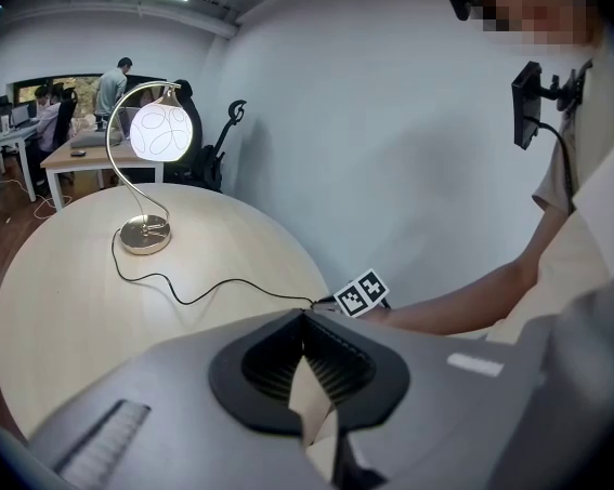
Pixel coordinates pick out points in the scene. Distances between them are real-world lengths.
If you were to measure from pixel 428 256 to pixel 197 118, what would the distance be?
68.41 inches

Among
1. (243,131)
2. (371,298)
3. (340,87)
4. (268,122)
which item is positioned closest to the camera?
(371,298)

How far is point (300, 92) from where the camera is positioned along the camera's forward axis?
0.854 meters

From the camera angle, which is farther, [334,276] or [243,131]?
[243,131]

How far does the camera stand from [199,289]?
347 millimetres

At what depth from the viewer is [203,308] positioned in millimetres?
319

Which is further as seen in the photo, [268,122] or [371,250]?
[268,122]

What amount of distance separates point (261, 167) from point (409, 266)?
1.260 meters

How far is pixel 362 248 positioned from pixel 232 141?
175.5 cm

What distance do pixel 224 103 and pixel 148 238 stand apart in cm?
232.4

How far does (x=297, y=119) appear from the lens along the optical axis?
923mm

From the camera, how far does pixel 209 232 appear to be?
1.626 feet

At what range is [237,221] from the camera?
1.991 feet

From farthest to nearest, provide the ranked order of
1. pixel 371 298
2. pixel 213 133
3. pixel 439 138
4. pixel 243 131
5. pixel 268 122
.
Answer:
1. pixel 213 133
2. pixel 243 131
3. pixel 268 122
4. pixel 439 138
5. pixel 371 298

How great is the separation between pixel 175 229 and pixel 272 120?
1151mm

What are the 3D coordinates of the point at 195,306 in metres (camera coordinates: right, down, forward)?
(-0.247, 0.143, 0.313)

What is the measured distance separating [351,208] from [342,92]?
0.670 meters

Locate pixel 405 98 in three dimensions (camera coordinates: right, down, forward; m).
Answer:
(0.458, -0.650, 0.518)

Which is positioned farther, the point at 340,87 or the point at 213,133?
the point at 213,133

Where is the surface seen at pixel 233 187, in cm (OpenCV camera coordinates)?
(-80.0, -62.0, 161.2)

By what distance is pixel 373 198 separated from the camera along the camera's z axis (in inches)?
29.03

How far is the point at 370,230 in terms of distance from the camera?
776 millimetres

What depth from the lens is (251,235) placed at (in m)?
0.585
